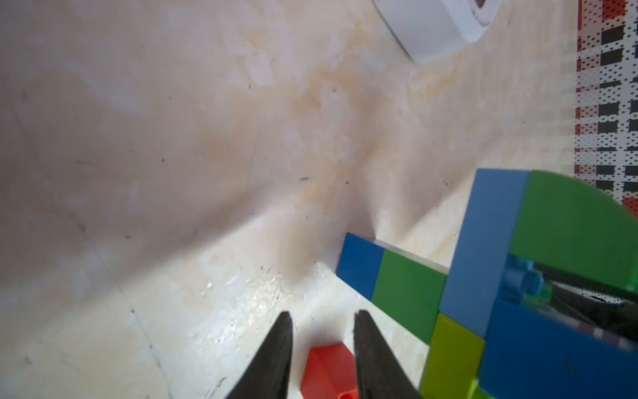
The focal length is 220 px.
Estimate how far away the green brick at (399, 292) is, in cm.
12.0
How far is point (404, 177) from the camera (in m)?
0.191
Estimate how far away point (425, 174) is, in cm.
20.4
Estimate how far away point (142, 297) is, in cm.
11.0
